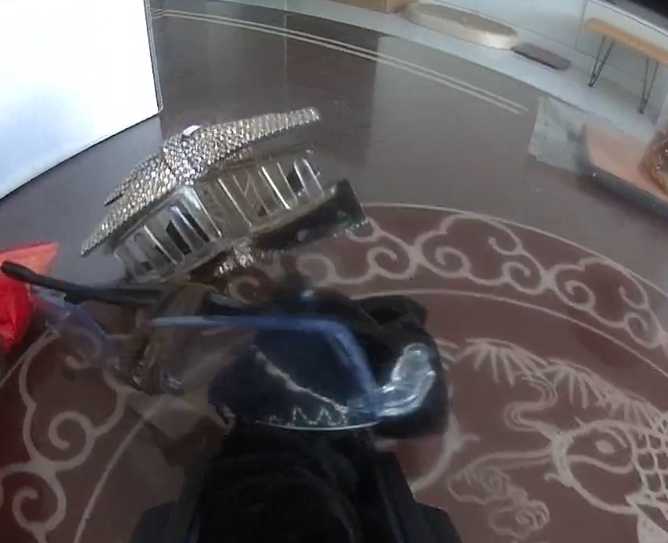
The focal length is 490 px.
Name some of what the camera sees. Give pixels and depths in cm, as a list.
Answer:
- black cloth (292, 535): 7.7 cm

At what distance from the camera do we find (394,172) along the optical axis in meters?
0.236

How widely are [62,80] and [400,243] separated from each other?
18.3 centimetres

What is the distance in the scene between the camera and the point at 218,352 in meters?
0.094

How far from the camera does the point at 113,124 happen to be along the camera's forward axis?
9.62 inches

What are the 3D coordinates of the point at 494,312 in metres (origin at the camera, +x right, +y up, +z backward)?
(0.060, -0.014, -0.173)

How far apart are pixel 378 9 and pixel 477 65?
242.9 centimetres

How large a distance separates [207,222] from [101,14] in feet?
0.487

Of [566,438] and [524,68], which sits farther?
[524,68]

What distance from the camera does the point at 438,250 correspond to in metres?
0.195

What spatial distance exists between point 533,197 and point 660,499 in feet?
0.517

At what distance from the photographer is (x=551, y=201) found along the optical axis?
233 mm

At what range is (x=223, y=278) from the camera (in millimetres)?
157

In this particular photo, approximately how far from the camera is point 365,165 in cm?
23.9

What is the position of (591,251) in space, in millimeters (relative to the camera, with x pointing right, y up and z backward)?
(122, 13, -207)

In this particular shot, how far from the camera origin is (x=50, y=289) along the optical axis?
5.27 inches

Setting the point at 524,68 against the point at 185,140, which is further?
the point at 524,68
